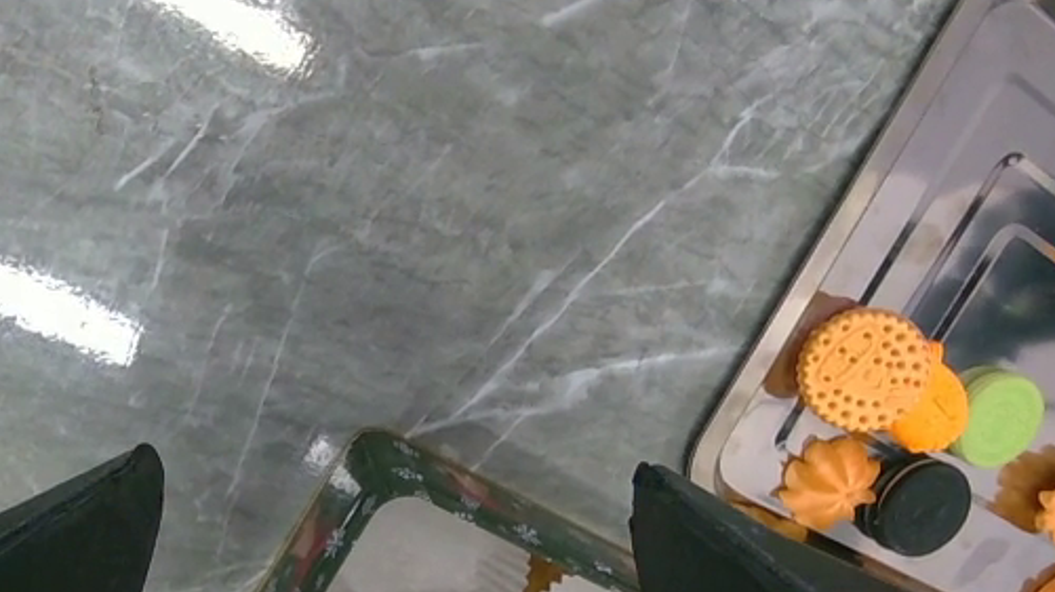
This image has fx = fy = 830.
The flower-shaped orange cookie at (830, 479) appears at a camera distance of 14 in.
